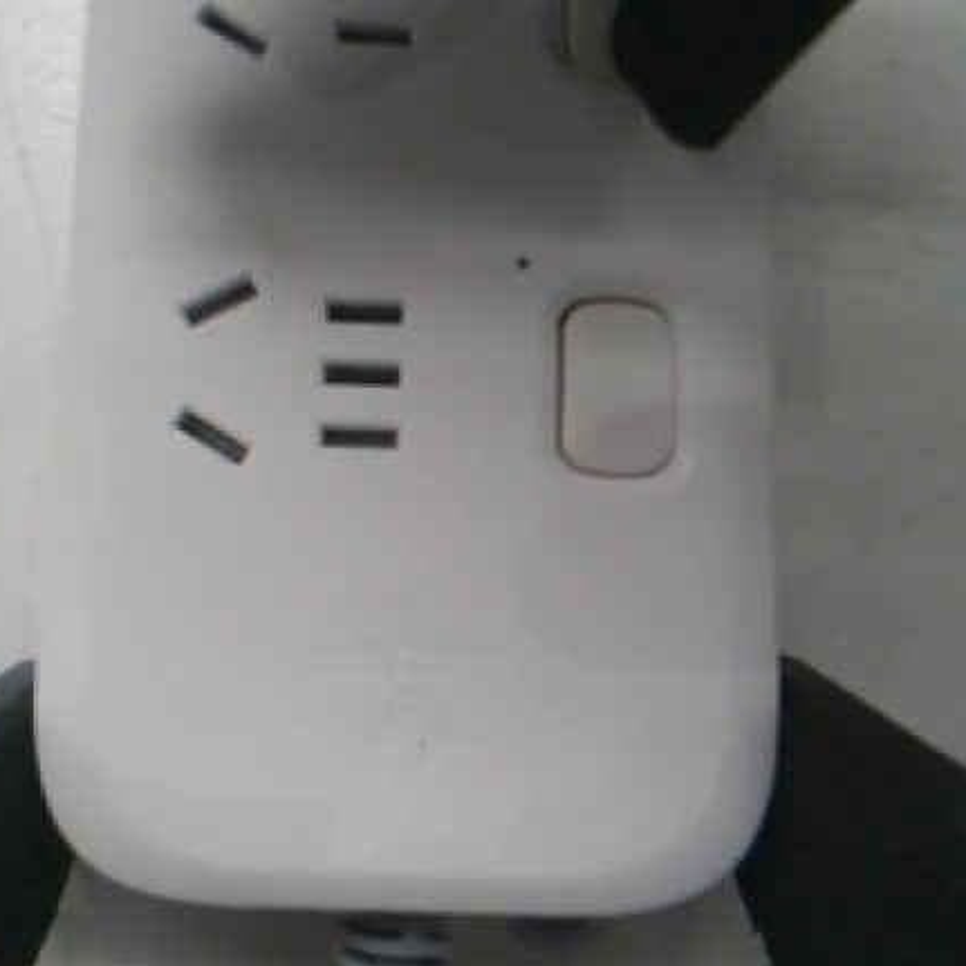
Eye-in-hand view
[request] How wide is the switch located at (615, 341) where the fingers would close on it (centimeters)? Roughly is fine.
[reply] 1 cm
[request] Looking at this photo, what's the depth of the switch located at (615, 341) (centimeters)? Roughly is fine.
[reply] 11 cm
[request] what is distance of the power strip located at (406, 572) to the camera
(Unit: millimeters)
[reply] 104 mm
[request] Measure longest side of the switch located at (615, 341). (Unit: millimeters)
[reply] 18 mm
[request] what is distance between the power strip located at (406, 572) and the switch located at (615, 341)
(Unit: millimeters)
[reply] 31 mm
